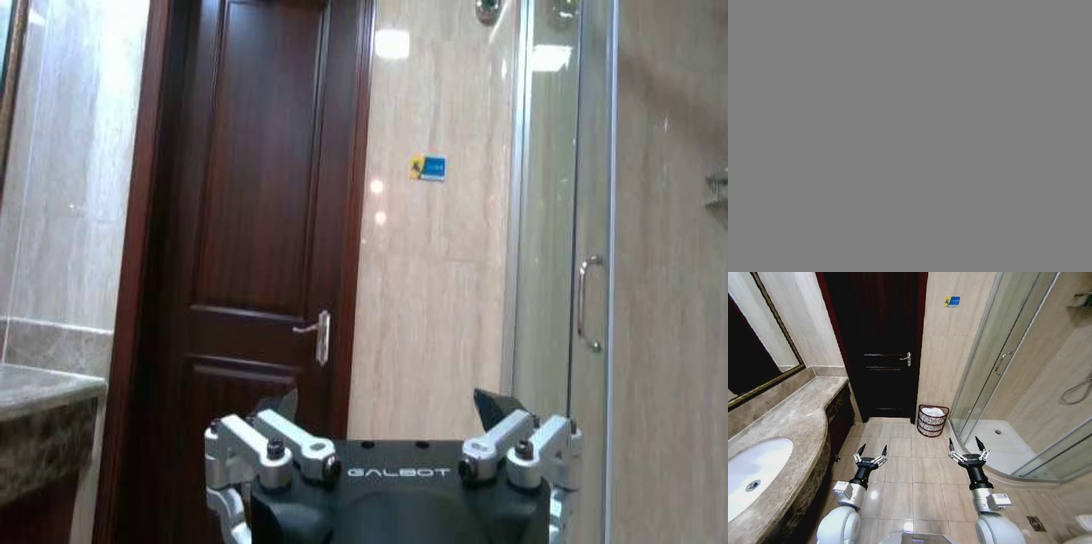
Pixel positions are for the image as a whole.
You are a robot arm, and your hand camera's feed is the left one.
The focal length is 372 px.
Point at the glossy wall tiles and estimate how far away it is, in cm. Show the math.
Location: (393, 46)
Opposite edges: (364, 214), (506, 224)
Size in the image = √((506 - 364)² + (224 - 214)²) = 142 px
Actual size ≈ 46.4 cm
Depth = focal length × actual size / size in the image = 372 × 46.4 / 142 = 121.6 cm
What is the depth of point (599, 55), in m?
0.862
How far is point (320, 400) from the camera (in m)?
1.285
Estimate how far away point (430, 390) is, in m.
1.178
